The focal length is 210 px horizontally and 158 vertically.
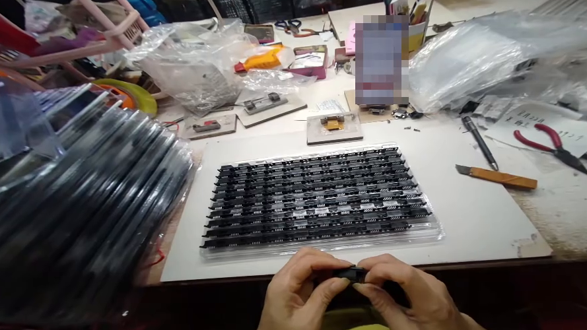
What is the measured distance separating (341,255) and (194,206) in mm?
251

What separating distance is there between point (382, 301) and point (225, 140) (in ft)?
1.46

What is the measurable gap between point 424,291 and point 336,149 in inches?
11.06

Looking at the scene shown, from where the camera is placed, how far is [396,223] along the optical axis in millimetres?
240

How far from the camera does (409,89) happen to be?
0.41m

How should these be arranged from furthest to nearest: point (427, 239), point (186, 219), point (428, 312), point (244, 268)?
point (186, 219) → point (244, 268) → point (427, 239) → point (428, 312)

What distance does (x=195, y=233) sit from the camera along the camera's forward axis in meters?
0.31

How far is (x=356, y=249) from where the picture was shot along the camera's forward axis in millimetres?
248

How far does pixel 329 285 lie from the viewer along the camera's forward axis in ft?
0.57

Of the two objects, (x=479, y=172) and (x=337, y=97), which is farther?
(x=337, y=97)

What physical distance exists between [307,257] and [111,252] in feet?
0.88

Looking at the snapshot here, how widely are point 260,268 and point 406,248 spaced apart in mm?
194

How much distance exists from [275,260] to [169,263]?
156 mm

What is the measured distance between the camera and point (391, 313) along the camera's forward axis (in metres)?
0.15

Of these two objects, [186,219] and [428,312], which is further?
[186,219]

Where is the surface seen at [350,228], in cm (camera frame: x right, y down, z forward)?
(7.5, 11.0, 25.1)

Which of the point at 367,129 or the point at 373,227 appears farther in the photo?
the point at 367,129

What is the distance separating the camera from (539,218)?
225mm

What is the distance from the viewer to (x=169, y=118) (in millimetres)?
579

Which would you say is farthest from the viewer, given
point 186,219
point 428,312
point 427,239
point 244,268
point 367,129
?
point 367,129

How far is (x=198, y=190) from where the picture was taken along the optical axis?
372mm

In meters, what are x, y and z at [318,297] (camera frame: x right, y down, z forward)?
(0.023, 0.159, 0.169)

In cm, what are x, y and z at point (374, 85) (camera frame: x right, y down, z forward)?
(17.3, -22.2, 44.0)
